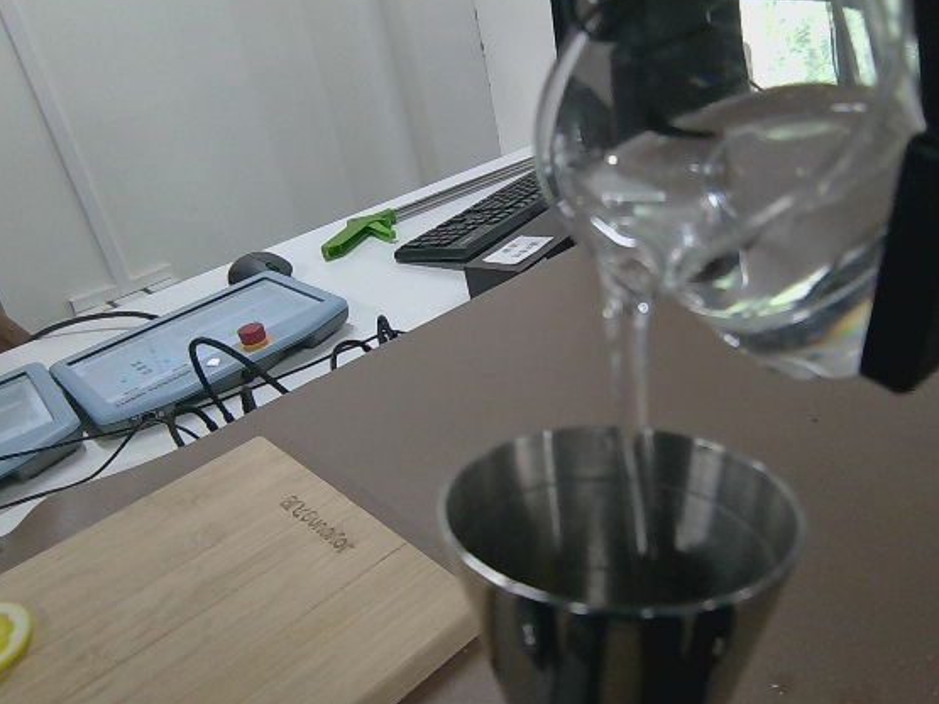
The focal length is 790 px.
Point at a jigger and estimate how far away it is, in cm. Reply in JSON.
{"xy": [616, 635], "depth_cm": 11.7}
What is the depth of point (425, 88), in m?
2.393
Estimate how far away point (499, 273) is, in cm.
86.9
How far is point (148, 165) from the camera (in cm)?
230.8
